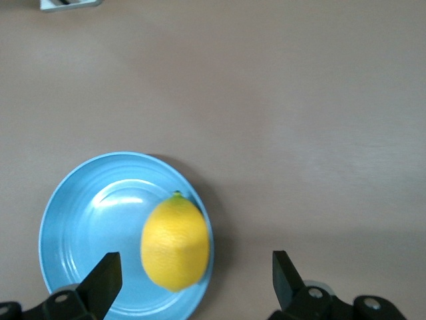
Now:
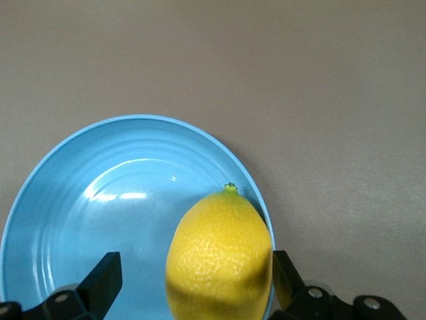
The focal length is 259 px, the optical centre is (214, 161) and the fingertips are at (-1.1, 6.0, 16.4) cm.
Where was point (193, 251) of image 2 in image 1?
[152, 238]
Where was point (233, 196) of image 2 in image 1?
[177, 199]
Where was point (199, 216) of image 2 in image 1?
[155, 216]
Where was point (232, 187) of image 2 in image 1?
[177, 193]
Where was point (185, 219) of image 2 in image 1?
[148, 218]
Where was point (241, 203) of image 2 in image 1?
[181, 203]
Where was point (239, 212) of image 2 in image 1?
[179, 210]
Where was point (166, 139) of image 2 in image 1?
[135, 165]
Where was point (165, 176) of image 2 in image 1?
[139, 189]
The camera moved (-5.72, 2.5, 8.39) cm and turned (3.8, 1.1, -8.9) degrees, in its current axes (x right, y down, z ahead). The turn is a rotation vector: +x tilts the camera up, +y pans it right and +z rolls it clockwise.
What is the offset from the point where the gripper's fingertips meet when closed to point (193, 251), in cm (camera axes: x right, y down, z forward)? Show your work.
Same point in image 1: (152, 238)
Lens distortion: small
Without the rotation = (152, 238) rotated by (-3.8, -1.1, 8.9) degrees = (133, 246)
Disparity in x = 133 - 193 = -60 px
Pixels from centre = 133 - 214 = -81 px
Depth = (focal length * move right - pixels from centre * move ahead) / disparity = (259 * (-5.72) - (-81) * 8.39) / (-60) = (-1481.48 - (-679.59)) / (-60) = -801.89 / (-60) = 13.4 cm
Right of the camera = (x - centre x) * depth / focal length = (193 - 214) * 13.4 / 259 = -1.1 cm
Down from the camera = (y - centre y) * depth / focal length = (251 - 161) * 13.4 / 259 = 4.7 cm
Offset = (right, down, depth) - fingertips = (-1.1, 4.7, 13.4) - (-1.1, 6.0, 16.4) = (0.0, -1.3, -3.0) cm
Would the fingertips close on that exact spot? maybe
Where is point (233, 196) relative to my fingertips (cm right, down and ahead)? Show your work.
Same point in image 1: (177, 199)
Lens distortion: small
Without the rotation = (177, 199) rotated by (-3.8, -1.1, 8.9) degrees = (165, 210)
Disparity in x = 165 - 233 = -68 px
Pixels from centre = 165 - 214 = -49 px
Depth = (focal length * move right - pixels from centre * move ahead) / disparity = (259 * (-5.72) - (-49) * 8.39) / (-68) = (-1481.48 - (-411.11)) / (-68) = -1070.37 / (-68) = 15.7 cm
Right of the camera = (x - centre x) * depth / focal length = (233 - 214) * 15.7 / 259 = 1.2 cm
Down from the camera = (y - centre y) * depth / focal length = (196 - 161) * 15.7 / 259 = 2.1 cm
Offset = (right, down, depth) - fingertips = (1.2, 2.1, 15.7) - (-1.1, 6.0, 16.4) = (2.3, -3.9, -0.7) cm
Would the fingertips close on that exact spot? no
